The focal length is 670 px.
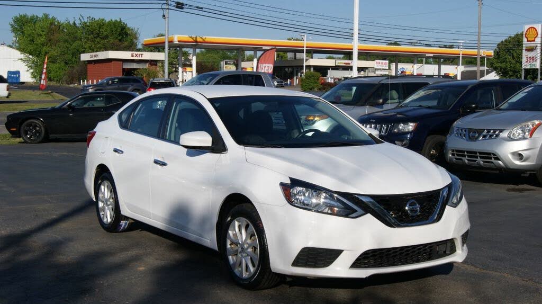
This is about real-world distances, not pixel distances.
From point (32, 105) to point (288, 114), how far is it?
116 feet

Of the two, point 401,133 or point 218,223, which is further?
point 401,133

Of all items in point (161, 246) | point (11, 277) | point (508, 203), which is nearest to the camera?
point (11, 277)

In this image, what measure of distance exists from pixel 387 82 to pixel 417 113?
118 inches

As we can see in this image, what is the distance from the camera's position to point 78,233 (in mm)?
7434

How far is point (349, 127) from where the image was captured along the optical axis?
21.4 ft

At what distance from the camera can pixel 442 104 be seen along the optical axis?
13031 millimetres

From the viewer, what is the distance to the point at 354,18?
1107 inches

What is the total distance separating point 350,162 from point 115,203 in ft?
9.98

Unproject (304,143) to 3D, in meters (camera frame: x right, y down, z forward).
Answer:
(0.29, -0.08, 5.83)

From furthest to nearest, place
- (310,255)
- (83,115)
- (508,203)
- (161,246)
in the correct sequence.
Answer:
(83,115) → (508,203) → (161,246) → (310,255)

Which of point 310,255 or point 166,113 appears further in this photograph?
point 166,113

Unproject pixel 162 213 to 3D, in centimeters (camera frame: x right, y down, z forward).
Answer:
(-103, 58, 634)

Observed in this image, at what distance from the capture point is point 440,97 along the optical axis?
13.2 meters

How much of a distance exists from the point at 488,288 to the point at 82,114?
1591 centimetres

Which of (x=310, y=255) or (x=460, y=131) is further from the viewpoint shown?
(x=460, y=131)

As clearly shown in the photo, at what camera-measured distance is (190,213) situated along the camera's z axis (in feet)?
19.4

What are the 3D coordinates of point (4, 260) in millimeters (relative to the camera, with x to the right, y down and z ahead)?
(-2497, 1019, 6277)

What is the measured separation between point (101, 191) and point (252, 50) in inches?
2565

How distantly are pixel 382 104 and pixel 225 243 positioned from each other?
10103 millimetres

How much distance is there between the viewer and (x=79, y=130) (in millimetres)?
19344

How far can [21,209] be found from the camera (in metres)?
8.75

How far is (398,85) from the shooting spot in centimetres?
1553
